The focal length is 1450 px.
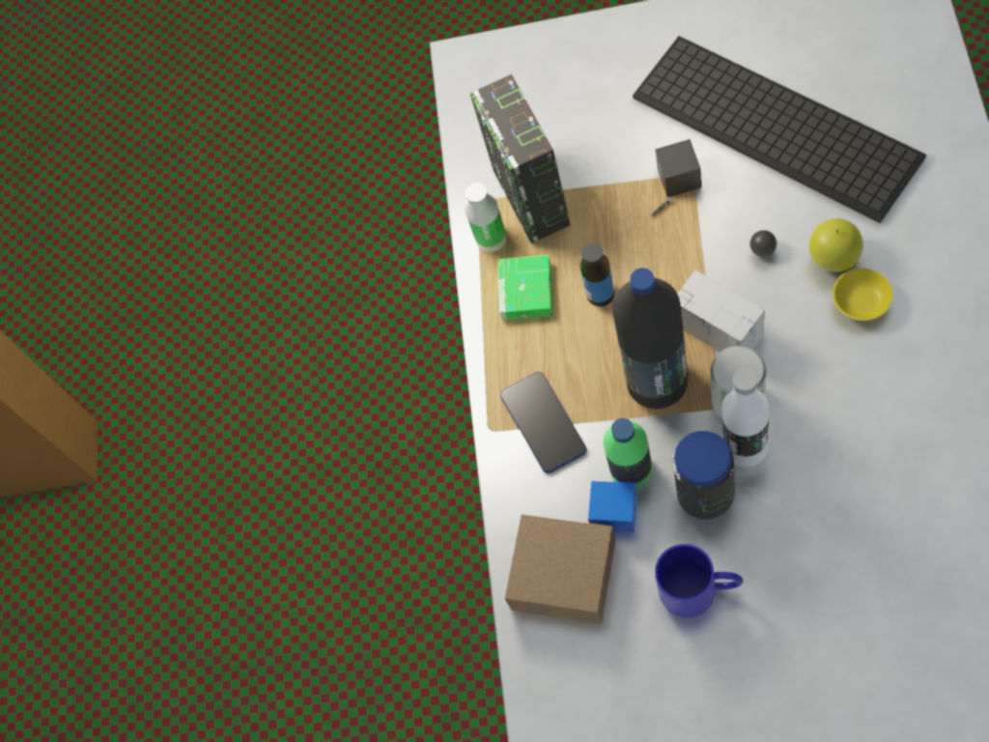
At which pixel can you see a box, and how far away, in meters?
(560, 568), 1.917 meters

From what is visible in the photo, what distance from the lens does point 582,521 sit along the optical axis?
2.001 metres

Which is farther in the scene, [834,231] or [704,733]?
[834,231]

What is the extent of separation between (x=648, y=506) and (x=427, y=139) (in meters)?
1.447

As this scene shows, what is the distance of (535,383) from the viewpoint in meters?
2.089

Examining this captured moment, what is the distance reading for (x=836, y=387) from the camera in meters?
2.022

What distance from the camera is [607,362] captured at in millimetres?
2093

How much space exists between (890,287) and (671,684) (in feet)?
2.091

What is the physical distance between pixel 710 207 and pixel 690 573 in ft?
1.858

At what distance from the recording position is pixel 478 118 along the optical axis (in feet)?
6.905

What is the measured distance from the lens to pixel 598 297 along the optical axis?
2.104 metres

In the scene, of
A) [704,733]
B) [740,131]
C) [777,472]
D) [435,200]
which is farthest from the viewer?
[435,200]

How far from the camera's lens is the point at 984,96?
3031 mm

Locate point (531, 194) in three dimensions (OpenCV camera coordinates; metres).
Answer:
(0.053, -0.252, 2.081)

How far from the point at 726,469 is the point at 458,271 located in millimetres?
562

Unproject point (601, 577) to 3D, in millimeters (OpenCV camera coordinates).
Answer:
(140, 270, 1904)

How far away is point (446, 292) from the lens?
3.045 metres

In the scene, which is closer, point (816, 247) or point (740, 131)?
point (816, 247)

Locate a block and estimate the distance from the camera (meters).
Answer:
[613,504], 1.954 meters
